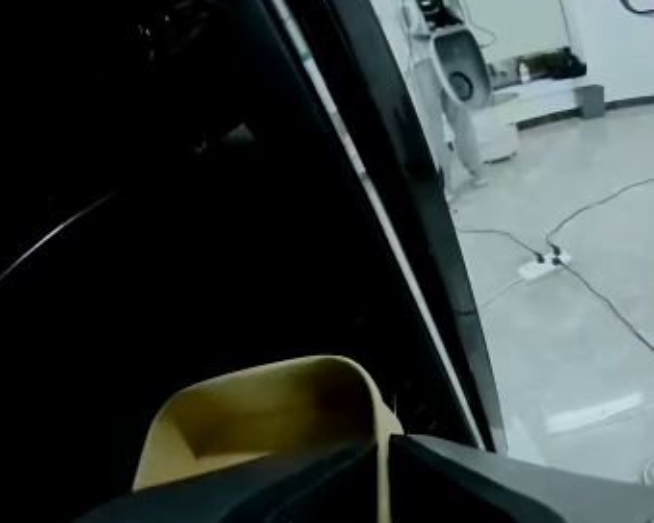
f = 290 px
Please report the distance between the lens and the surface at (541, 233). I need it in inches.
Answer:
That's 45.8 in.
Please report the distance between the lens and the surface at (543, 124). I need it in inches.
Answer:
That's 87.3 in.
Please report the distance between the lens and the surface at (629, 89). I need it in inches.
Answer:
That's 67.7 in.
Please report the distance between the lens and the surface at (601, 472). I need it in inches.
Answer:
That's 15.8 in.
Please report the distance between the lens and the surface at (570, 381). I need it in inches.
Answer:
That's 24.6 in.
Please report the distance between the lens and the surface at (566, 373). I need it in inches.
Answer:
That's 25.5 in.
